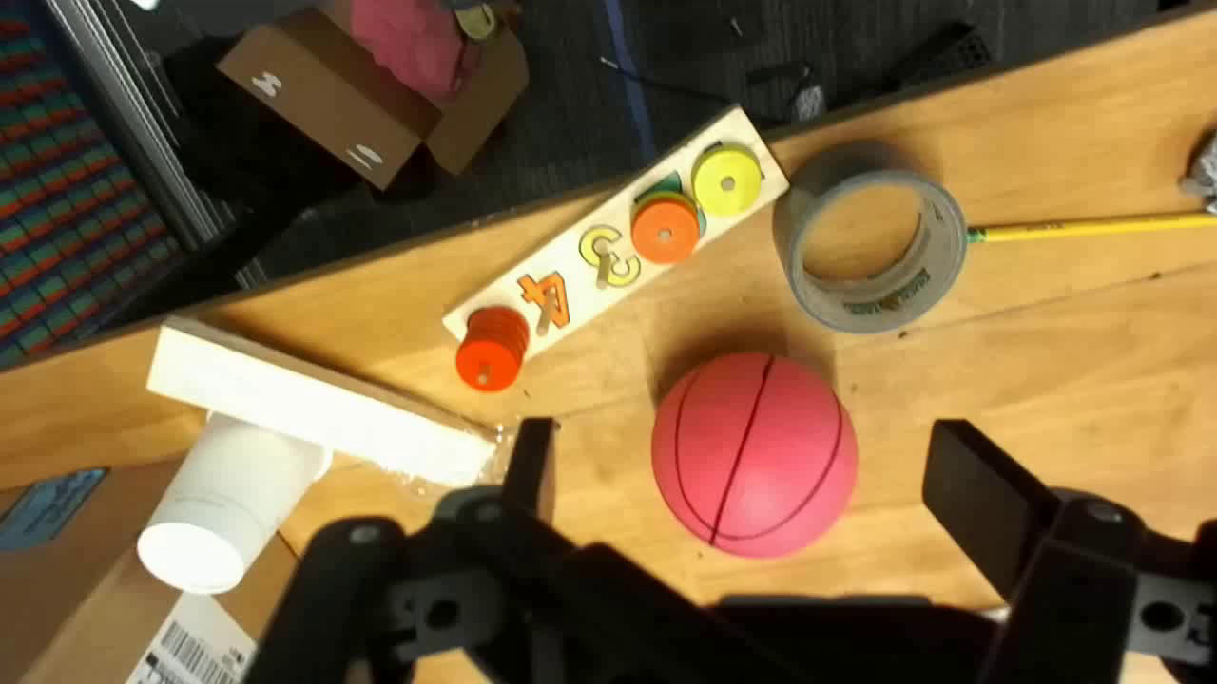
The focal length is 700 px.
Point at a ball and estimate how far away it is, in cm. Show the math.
Location: (754, 457)
Opposite edges: (754, 352), (754, 559)
Size in pixels = 559 - 352 = 207 px
Real size ~ 11.5 cm
Depth = focal length * real size / size in pixels = 700 * 11.5 / 207 = 38.9 cm
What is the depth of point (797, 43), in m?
1.16
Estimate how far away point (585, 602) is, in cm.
8.7
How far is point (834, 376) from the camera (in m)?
0.46
